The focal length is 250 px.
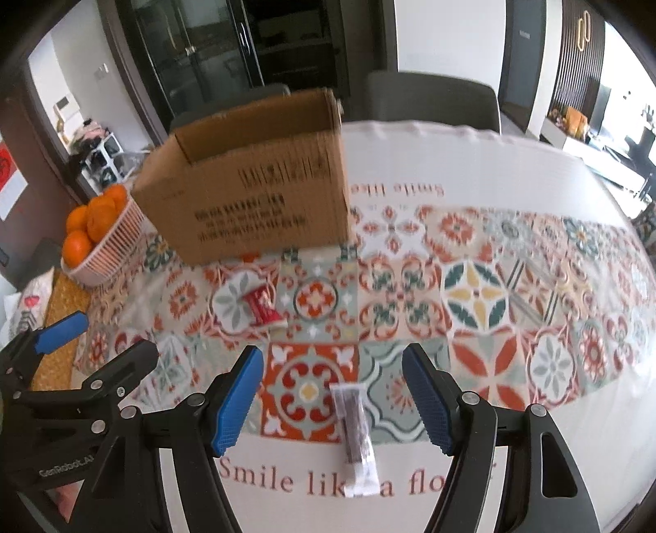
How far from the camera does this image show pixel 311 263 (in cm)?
30.4

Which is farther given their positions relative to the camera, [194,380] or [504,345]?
[194,380]

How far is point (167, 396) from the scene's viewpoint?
23.2cm

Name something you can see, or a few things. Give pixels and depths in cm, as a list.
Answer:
- dark packet (355,431): 19.1 cm

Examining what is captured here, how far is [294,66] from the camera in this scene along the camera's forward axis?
2166 millimetres

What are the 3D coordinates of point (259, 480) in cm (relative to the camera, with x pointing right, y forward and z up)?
(-7.0, 18.2, -19.2)

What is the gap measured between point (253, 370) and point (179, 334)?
231 millimetres

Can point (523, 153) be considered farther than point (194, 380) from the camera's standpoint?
Yes

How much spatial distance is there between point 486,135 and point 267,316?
1.971 feet

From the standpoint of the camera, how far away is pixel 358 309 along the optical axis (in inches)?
10.43

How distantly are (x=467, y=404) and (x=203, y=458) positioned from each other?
84mm

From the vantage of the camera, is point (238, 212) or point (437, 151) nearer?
point (238, 212)

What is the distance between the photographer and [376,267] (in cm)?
28.8

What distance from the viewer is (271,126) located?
0.966ft

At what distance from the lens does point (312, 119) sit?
29.0cm

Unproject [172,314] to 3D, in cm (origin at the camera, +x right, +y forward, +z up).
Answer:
(-21.5, 29.0, -4.3)

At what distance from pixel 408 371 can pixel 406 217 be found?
260mm

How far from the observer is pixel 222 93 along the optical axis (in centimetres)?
109.7
